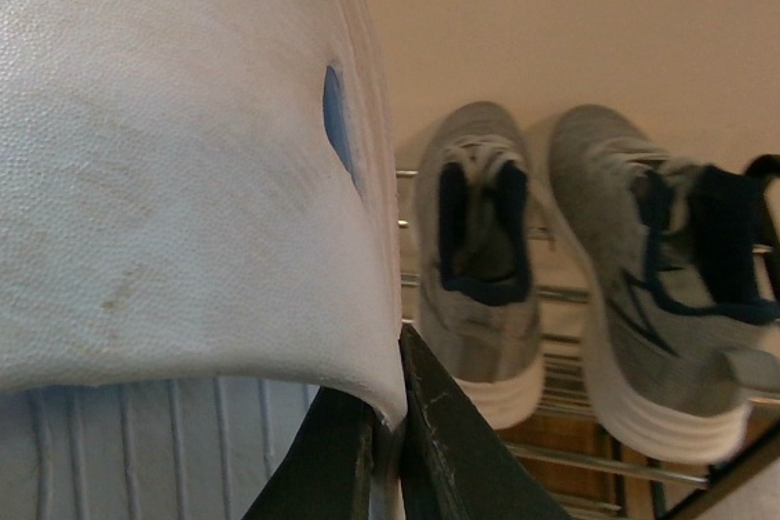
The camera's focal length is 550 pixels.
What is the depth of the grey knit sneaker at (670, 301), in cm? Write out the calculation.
Actual size ≈ 20.0 cm
Endpoints: (644, 135), (697, 462)
Apparent size = √((697 - 644)² + (462 - 135)²) = 331 px
Depth = focal length · actual size / apparent size = 550 · 20.0 / 331 = 33.2 cm
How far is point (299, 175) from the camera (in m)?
0.068
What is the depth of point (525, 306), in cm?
27.5
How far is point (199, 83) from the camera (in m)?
0.065
